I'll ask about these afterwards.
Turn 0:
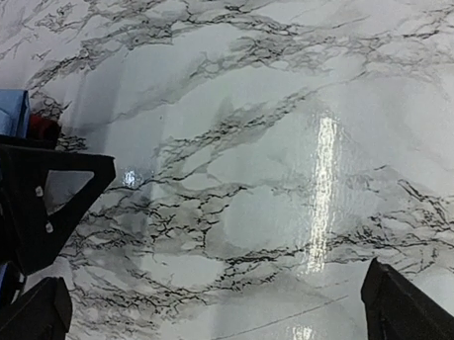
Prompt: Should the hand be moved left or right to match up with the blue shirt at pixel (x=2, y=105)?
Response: The answer is left.

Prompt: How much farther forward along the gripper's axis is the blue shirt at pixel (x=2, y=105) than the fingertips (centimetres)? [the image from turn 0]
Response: Roughly 19.8 centimetres ahead of the tips.

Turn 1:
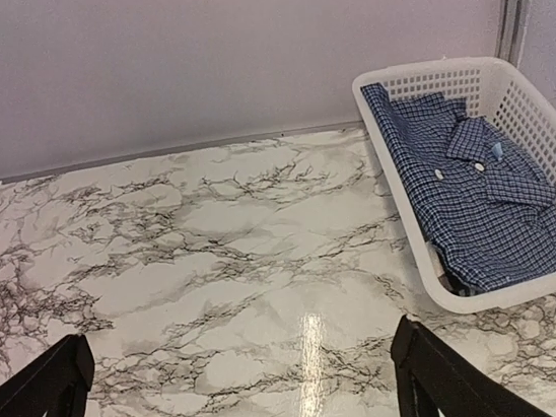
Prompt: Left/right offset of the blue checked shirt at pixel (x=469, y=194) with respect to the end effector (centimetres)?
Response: 26.1 centimetres right.

